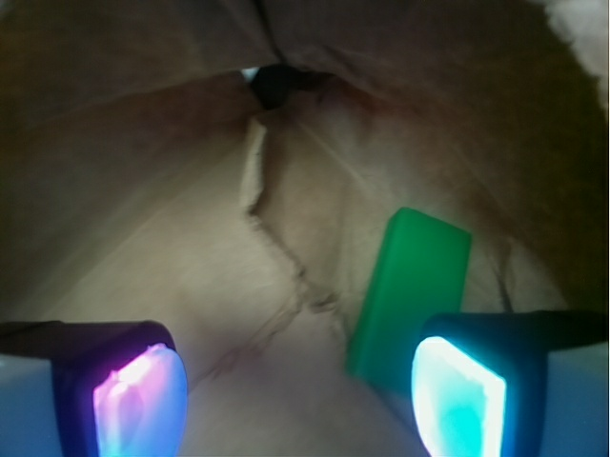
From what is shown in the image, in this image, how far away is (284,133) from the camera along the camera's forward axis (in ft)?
0.429

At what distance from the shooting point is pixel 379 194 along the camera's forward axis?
0.129m

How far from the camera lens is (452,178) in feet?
0.390

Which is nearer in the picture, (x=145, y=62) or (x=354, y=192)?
(x=145, y=62)

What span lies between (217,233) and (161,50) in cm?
6.6

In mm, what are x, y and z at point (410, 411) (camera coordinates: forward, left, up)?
(109, -43, -64)

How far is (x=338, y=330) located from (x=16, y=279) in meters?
0.129

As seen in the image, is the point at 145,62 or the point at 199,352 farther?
the point at 199,352

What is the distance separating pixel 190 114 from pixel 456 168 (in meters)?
0.107

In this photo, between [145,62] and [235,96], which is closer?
[145,62]

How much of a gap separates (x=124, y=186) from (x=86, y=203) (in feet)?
0.053

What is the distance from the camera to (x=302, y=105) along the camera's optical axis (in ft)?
0.422

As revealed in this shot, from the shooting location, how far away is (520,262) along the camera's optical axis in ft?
0.371

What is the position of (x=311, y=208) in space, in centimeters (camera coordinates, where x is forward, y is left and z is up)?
(12.5, -0.8, 1.0)

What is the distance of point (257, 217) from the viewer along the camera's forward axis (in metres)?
0.119

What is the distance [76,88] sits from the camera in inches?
3.40

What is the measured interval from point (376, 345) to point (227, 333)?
54 millimetres

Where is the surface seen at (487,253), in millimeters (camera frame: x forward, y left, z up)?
(120, -77, -8)

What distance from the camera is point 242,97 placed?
13.1 cm

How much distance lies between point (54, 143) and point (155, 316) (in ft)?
0.235

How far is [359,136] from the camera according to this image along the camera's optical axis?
0.127 m
